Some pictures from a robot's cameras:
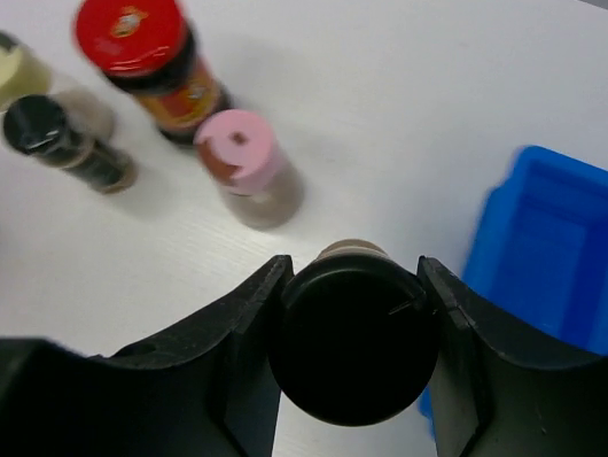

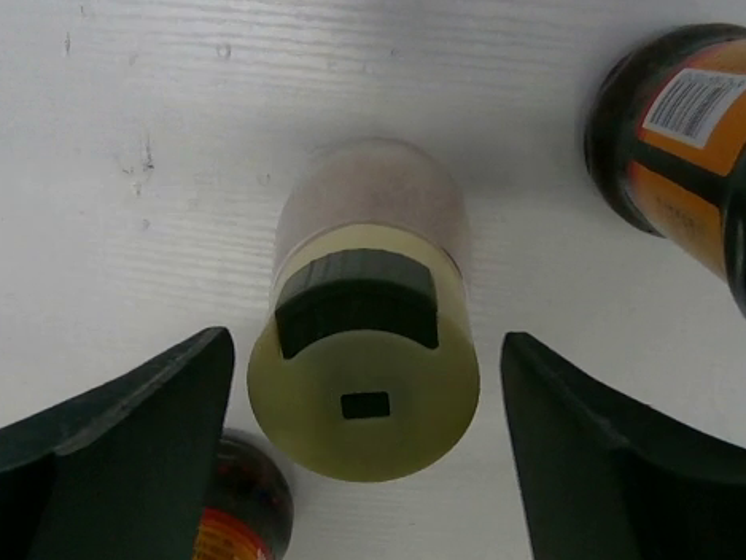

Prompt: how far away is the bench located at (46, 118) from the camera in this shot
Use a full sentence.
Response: From the viewpoint of this photo, the bench located at (46, 118) is 208 mm away.

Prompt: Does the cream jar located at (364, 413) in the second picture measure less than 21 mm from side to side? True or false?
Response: False

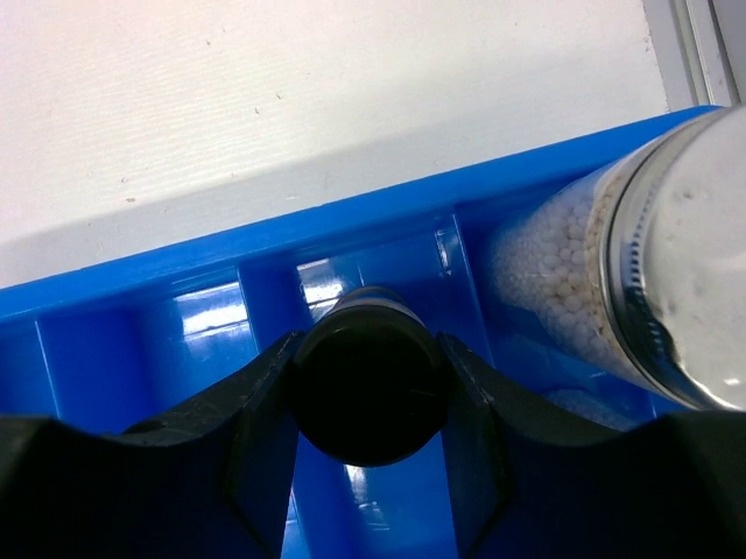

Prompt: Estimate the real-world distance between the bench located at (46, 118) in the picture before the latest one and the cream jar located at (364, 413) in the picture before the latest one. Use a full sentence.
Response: The vector from the bench located at (46, 118) in the picture before the latest one to the cream jar located at (364, 413) in the picture before the latest one has a length of 159 mm.

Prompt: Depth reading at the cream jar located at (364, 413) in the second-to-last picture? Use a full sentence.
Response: Seen from the camera, the cream jar located at (364, 413) in the second-to-last picture lies at a depth of 126 mm.

